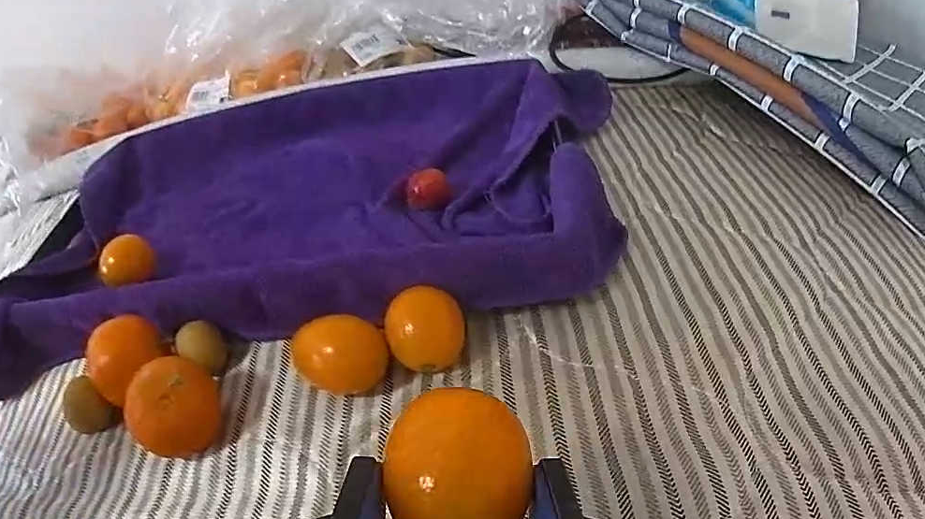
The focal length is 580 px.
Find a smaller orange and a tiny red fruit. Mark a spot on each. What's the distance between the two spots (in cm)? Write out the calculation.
Smaller orange: at (458, 470), depth ≈ 10.6 cm
Tiny red fruit: at (425, 188), depth ≈ 28.7 cm
Offset across the image ≈ 9.9 cm
Depth offset = 28.7 - 10.6 = 18.1 cm
Straight-line distance = √(offset across the image² + depth offset²) = √(9.9² + 18.1²) = 20.6 cm
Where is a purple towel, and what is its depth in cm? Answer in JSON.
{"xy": [306, 216], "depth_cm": 31.6}
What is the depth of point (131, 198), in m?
0.372
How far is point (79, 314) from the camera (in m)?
0.249
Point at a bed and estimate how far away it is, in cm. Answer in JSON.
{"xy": [821, 347], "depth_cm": 20.5}
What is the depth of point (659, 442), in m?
0.189
